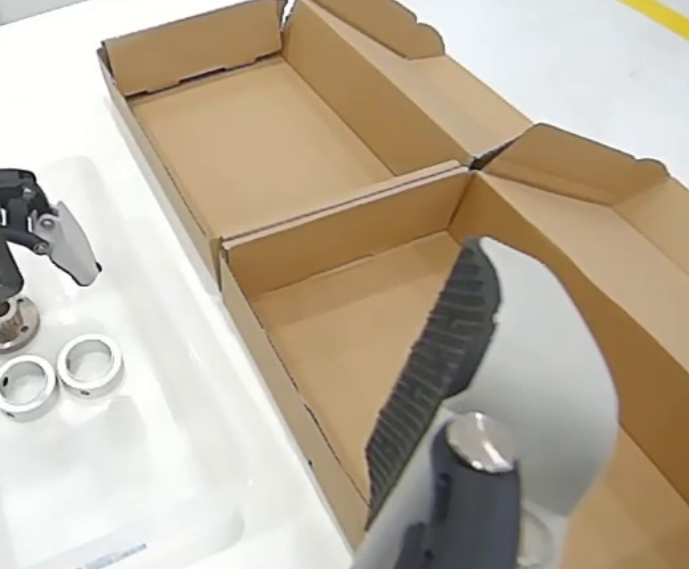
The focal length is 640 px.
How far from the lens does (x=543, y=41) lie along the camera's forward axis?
2032 millimetres

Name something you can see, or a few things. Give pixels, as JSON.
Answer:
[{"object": "rings", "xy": [21, 383]}, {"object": "hub", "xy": [5, 320]}]

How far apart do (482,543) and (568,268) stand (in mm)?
441

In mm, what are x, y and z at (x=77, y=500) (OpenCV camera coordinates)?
(-176, 146, 400)

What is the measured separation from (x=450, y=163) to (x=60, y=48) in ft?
1.62

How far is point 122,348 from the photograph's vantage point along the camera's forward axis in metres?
0.48

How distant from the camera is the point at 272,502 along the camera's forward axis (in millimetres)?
422

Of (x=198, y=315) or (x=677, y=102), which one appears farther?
(x=677, y=102)

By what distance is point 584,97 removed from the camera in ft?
6.17

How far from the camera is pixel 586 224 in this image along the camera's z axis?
0.59 meters

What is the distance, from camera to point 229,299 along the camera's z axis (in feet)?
1.57

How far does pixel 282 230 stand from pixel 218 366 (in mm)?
113

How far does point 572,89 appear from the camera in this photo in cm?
189.9

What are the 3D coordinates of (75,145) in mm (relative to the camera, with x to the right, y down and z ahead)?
(-276, -145, 613)

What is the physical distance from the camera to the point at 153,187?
22.88 inches

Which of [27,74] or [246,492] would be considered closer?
[246,492]

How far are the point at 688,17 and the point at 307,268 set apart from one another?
6.787 feet
